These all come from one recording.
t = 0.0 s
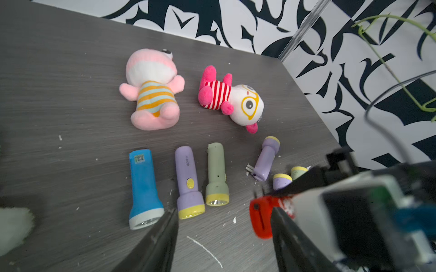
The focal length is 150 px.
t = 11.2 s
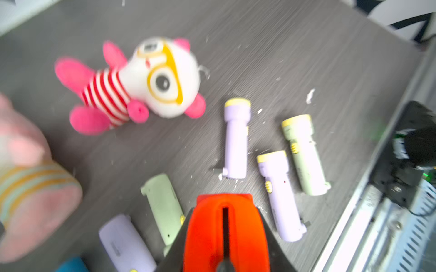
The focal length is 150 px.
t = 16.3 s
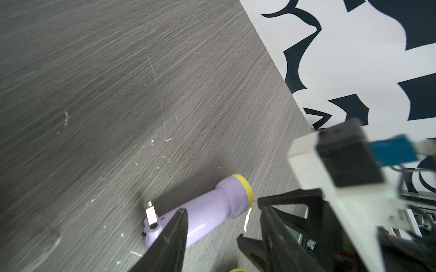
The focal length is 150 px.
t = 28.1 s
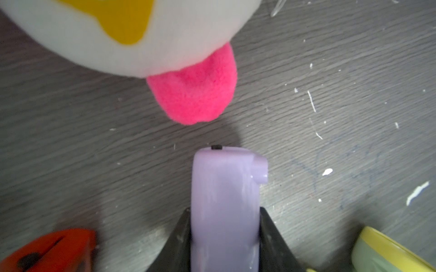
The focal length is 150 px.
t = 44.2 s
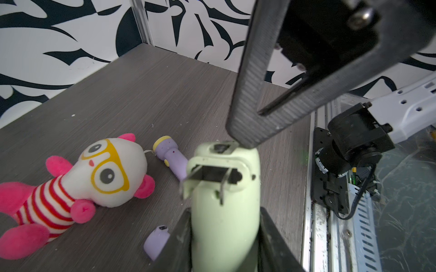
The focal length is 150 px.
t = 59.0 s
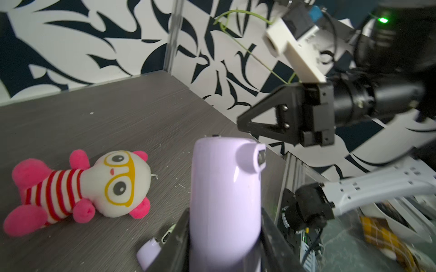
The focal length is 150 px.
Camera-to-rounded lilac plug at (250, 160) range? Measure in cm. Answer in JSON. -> {"estimate_cm": 6.6}
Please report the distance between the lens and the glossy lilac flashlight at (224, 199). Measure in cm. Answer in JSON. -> {"estimate_cm": 6.7}
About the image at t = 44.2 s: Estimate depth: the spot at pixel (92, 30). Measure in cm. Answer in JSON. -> {"estimate_cm": 50.4}
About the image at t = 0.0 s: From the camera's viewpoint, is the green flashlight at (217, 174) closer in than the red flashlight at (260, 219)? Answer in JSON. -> {"estimate": false}
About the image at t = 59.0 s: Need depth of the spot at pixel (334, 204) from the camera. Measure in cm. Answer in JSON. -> {"estimate_cm": 34.5}
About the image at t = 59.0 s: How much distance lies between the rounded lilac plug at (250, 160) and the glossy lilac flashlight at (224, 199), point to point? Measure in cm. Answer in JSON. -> {"estimate_cm": 2.0}
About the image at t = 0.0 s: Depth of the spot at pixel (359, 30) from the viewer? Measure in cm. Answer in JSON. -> {"estimate_cm": 62.0}
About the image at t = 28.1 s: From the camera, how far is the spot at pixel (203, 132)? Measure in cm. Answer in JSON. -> {"estimate_cm": 10.0}
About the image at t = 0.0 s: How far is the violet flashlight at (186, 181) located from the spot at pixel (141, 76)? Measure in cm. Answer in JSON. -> {"estimate_cm": 22.0}
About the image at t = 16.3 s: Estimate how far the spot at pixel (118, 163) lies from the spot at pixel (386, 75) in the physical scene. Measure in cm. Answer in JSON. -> {"estimate_cm": 50.7}
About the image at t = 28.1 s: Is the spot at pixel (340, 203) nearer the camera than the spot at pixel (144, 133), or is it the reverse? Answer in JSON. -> {"estimate": "spot at pixel (144, 133)"}
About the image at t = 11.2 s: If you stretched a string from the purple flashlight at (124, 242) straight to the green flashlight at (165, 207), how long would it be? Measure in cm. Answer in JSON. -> {"estimate_cm": 5.9}
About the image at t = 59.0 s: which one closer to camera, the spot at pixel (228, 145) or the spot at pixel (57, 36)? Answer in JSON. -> {"estimate": "spot at pixel (228, 145)"}
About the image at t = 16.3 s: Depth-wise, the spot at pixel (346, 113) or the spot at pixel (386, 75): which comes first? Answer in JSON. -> {"estimate": "spot at pixel (386, 75)"}
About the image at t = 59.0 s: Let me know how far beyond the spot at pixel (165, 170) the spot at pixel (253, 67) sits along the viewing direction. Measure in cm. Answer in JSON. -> {"estimate_cm": 22.4}
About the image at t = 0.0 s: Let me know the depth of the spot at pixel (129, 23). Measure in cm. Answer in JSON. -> {"estimate_cm": 49.0}
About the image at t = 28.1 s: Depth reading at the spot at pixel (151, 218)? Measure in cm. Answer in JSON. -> {"estimate_cm": 9.7}
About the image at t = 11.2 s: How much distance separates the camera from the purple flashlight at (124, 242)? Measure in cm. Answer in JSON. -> {"estimate_cm": 19.7}
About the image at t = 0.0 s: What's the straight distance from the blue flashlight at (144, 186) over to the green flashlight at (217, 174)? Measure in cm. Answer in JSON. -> {"estimate_cm": 13.1}
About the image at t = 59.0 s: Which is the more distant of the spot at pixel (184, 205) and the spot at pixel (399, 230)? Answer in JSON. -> {"estimate": "spot at pixel (399, 230)"}
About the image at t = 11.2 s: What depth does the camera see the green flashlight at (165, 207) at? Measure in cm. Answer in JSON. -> {"estimate_cm": 22.0}
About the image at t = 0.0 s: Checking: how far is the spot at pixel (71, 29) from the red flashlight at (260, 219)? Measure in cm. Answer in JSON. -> {"estimate_cm": 57.9}
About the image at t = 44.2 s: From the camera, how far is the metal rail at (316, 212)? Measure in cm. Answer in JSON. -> {"estimate_cm": 30.7}
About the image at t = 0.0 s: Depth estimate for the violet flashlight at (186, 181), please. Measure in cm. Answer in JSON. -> {"estimate_cm": 26.6}
